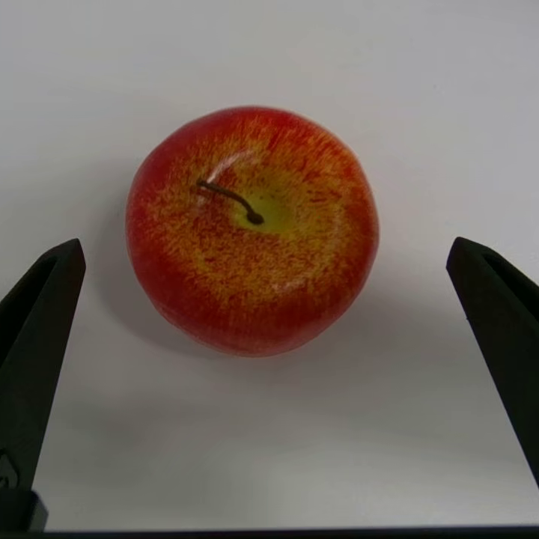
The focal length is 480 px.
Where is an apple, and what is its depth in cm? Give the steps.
Pixel: (254, 221)
Edges: (154, 306), (349, 150)
Span in the image = √((349 − 154)² + (306 − 150)²) = 250 px
Real span ≈ 7.5 cm
Depth = focal length × real span / span in the image = 480 × 7.5 / 250 = 14.4 cm
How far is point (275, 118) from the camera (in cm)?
14.2
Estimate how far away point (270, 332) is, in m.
0.14
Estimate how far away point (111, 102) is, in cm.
23.0
